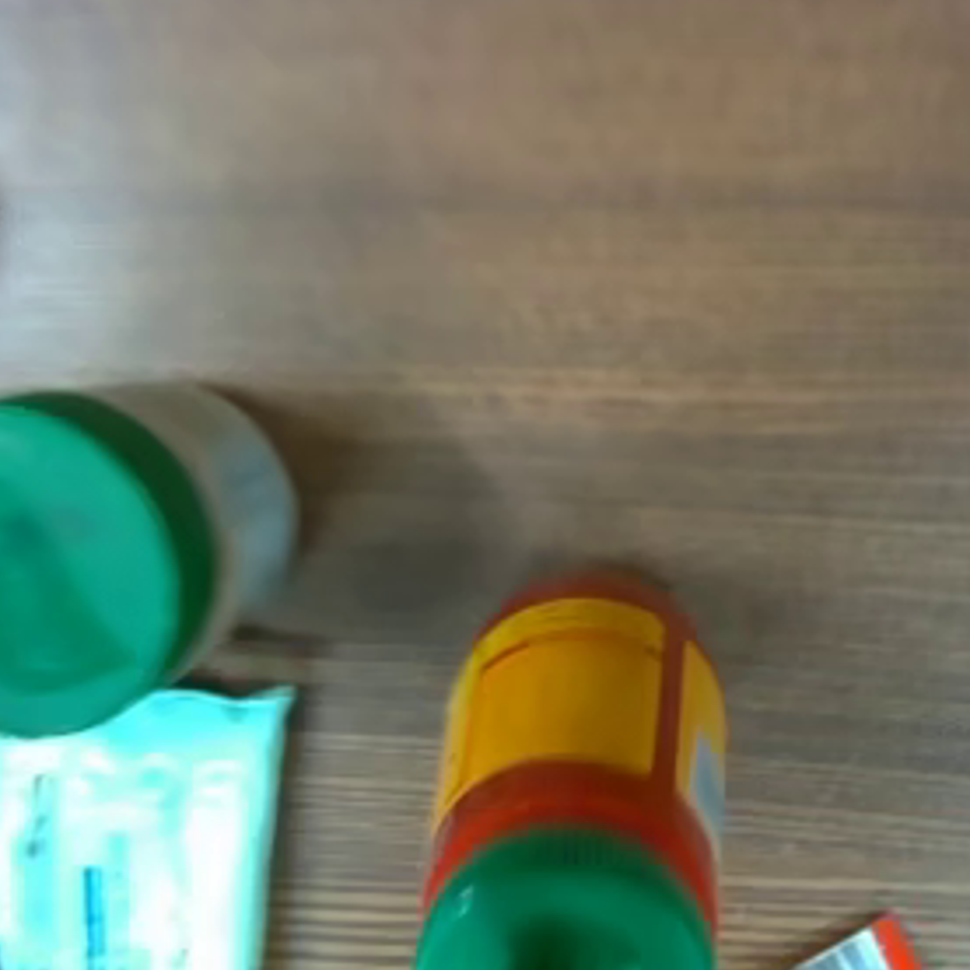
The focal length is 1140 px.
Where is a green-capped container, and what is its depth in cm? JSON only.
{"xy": [64, 516], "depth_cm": 21.2}
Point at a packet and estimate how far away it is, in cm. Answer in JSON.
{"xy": [134, 803], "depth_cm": 29.4}
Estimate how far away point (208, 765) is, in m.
0.291
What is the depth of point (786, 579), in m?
0.286
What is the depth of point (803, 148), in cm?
26.2
